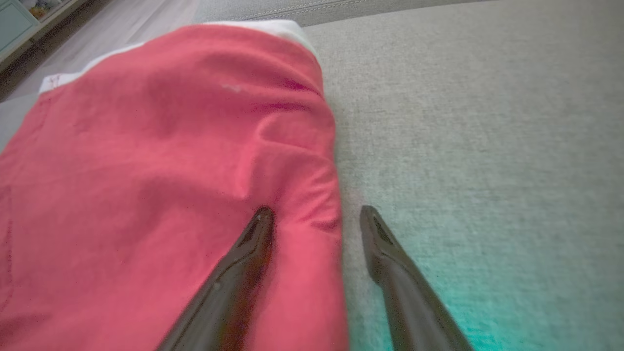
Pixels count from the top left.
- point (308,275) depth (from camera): 8.0 centimeters.
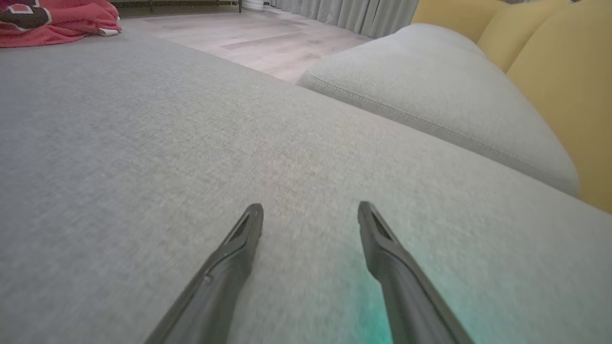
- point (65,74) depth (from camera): 17.6 centimeters.
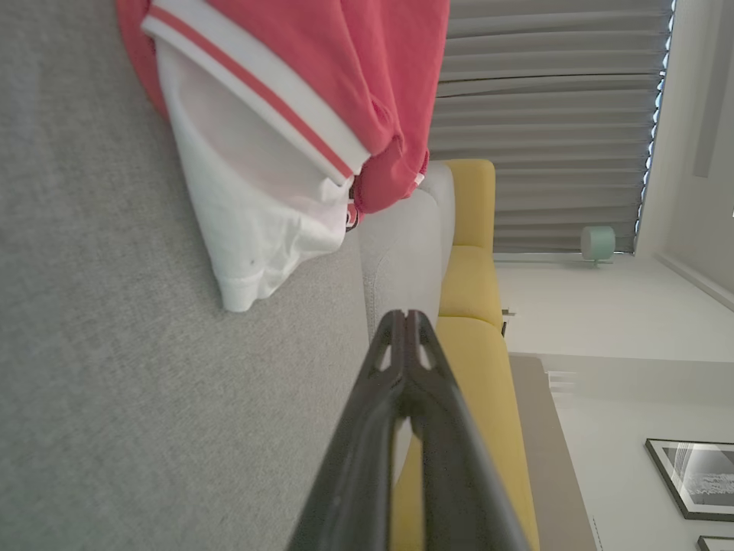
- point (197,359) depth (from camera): 15.5 centimeters.
